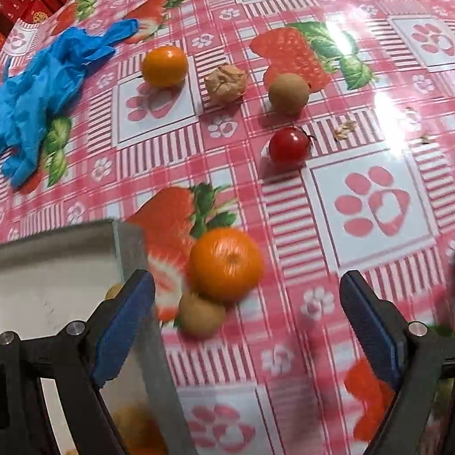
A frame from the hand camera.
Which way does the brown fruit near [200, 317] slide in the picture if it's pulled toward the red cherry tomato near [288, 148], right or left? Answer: right
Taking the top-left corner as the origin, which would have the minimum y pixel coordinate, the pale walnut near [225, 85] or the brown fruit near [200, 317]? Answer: the pale walnut
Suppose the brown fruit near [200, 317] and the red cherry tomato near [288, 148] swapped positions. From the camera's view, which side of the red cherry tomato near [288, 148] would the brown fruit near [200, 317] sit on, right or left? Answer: right
